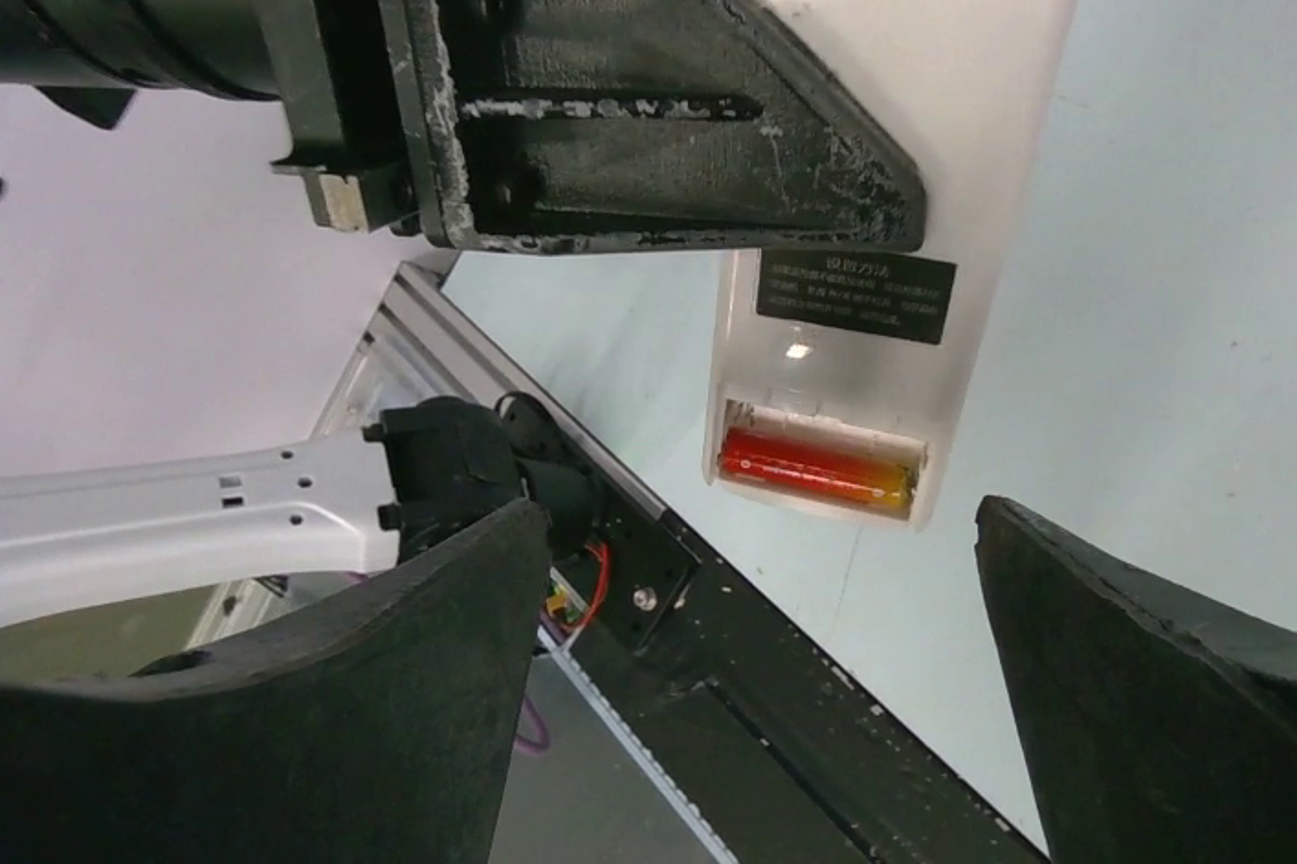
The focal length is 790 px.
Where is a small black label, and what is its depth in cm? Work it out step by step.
Position in the image: (879, 294)
Edge pixels: (760, 272), (948, 305)
Size in pixels = √((948 − 760)² + (305 − 272)²) = 191 px
True size ≈ 3.7 cm
Depth = focal length × true size / size in pixels = 790 × 3.7 / 191 = 15.3 cm
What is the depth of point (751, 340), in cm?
16.3
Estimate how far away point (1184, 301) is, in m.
0.361
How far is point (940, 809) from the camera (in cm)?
37.7
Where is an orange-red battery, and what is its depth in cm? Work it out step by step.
Position in the image: (863, 479)
Edge pixels: (721, 448), (909, 491)
Size in pixels = √((909 − 721)² + (491 − 448)²) = 193 px
True size ≈ 4.3 cm
Depth = focal length × true size / size in pixels = 790 × 4.3 / 193 = 17.6 cm
